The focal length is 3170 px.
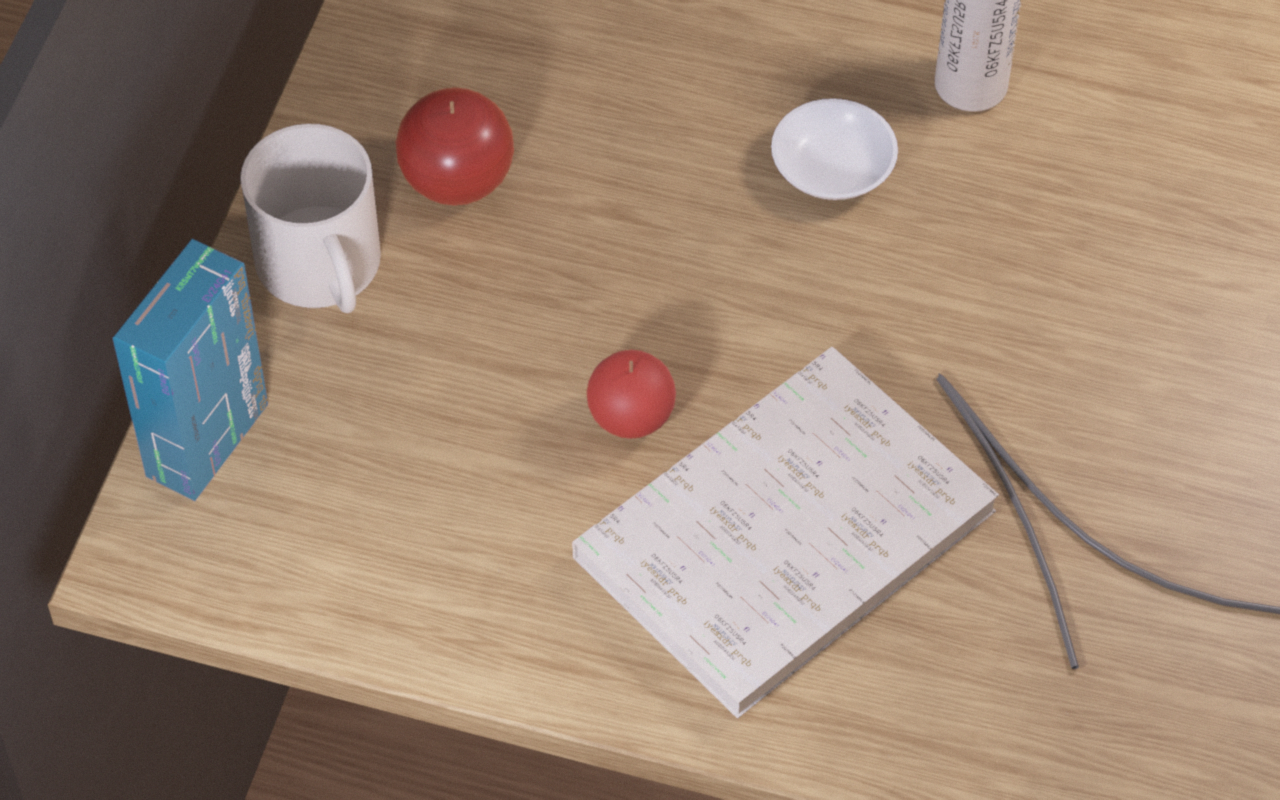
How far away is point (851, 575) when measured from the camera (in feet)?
6.723

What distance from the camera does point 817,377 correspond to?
2135 mm

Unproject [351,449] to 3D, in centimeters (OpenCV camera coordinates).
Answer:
(-19.4, 3.3, 212.8)

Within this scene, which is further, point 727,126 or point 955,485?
point 727,126

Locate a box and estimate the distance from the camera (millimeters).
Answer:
[192,369], 2010 millimeters

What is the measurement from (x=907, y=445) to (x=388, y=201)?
0.418 meters

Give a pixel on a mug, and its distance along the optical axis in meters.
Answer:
(312, 192), 2.223 meters

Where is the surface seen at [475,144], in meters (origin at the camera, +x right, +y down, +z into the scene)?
(-0.113, -0.176, 2.187)

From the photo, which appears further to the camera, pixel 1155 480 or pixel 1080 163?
pixel 1080 163

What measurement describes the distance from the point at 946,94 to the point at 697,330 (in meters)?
0.269

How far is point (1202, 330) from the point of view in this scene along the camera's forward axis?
218.3cm

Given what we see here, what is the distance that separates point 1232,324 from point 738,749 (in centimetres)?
47.8

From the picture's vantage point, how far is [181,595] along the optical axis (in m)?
2.064

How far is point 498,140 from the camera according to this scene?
7.210 feet

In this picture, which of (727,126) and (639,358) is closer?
(639,358)

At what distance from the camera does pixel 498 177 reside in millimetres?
2210

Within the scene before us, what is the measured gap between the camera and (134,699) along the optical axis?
99.39 inches

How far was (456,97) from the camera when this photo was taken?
7.223 feet

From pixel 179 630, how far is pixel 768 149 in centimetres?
55.6
